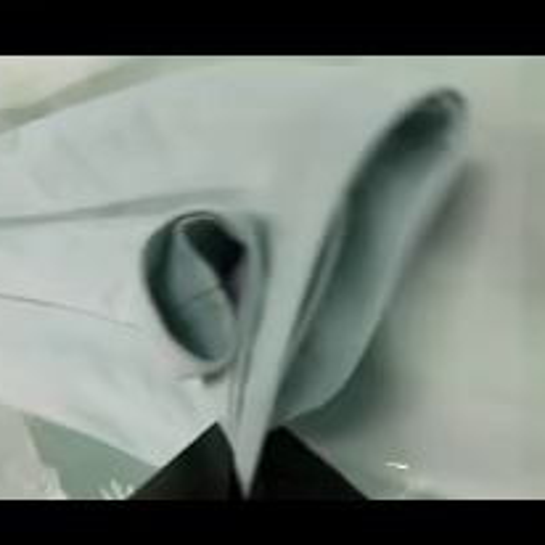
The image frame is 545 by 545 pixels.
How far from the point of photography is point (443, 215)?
0.563 feet

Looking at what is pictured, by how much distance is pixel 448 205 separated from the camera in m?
0.169

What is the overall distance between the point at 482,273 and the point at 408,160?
0.123 feet

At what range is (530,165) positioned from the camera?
0.480 ft

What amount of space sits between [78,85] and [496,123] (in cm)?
17.4

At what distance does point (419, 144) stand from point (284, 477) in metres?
0.096

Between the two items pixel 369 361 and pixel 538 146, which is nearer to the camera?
pixel 538 146

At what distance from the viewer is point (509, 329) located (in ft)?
0.546

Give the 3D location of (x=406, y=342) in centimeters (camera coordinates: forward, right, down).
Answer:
(19.7, 4.3, 2.3)

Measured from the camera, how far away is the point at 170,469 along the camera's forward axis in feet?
0.472

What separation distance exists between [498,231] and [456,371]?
2.04 inches

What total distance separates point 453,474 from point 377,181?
0.332 feet

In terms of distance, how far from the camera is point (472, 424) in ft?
0.630

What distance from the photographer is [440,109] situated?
6.38 inches

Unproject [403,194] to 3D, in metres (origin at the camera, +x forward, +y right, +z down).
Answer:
(0.178, 0.037, -0.022)

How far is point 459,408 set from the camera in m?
0.194

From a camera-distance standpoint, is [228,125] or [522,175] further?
[228,125]

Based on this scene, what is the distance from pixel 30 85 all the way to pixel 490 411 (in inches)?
9.17

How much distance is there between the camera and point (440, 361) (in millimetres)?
192

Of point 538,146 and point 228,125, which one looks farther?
point 228,125

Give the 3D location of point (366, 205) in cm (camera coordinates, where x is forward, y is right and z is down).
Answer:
(18.6, 2.8, -2.0)
